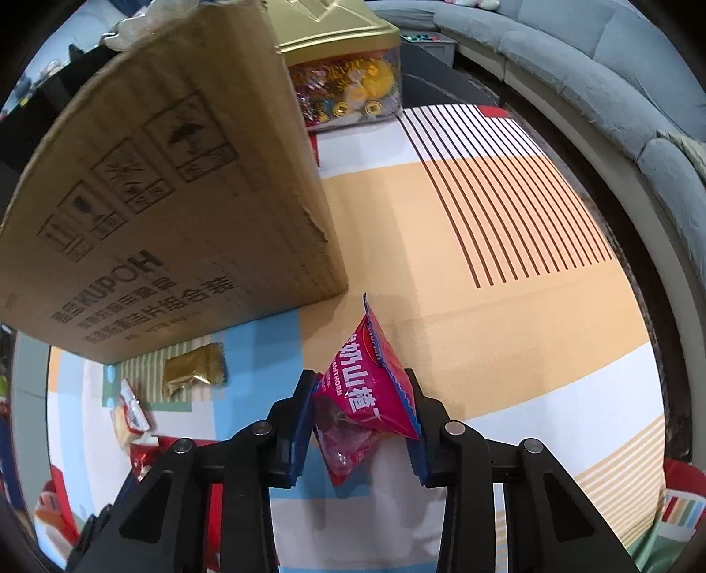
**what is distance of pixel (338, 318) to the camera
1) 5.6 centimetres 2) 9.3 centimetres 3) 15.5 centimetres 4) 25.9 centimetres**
3

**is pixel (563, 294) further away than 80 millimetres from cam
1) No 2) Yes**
2

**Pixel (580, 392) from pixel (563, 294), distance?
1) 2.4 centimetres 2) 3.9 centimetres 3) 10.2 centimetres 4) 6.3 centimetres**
4

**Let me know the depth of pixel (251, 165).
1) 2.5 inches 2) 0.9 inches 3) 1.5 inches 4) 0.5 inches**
1

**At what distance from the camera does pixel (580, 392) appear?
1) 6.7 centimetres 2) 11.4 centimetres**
2

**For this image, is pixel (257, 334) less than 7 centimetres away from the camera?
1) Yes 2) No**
2

